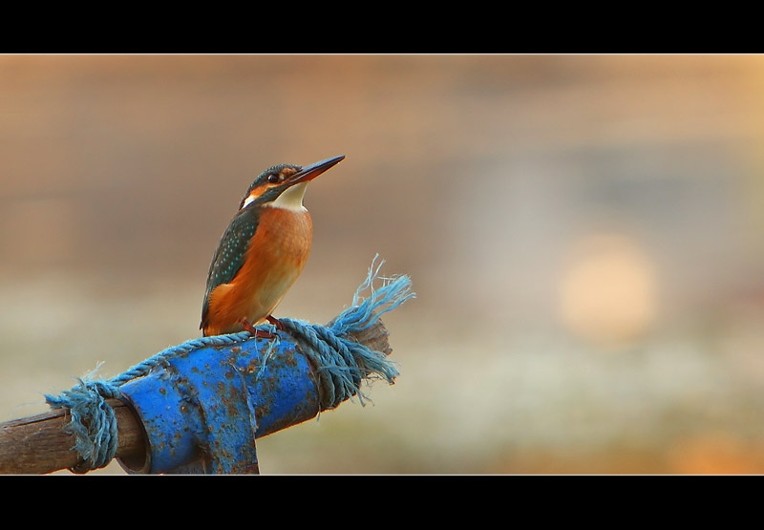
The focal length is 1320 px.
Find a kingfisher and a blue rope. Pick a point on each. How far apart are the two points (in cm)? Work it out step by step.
Kingfisher: at (262, 250), depth ≈ 95.9 cm
Blue rope: at (311, 338), depth ≈ 83.1 cm
Gap in the image plane ≈ 7.1 cm
Depth gap = 95.9 - 83.1 = 12.8 cm
Total distance = √(gap in the image plane² + depth gap²) = √(7.1² + 12.8²) = 14.6 cm
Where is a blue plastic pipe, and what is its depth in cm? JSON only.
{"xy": [220, 405], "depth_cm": 78.9}
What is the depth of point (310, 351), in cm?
82.6
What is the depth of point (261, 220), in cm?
97.1
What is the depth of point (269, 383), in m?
0.808
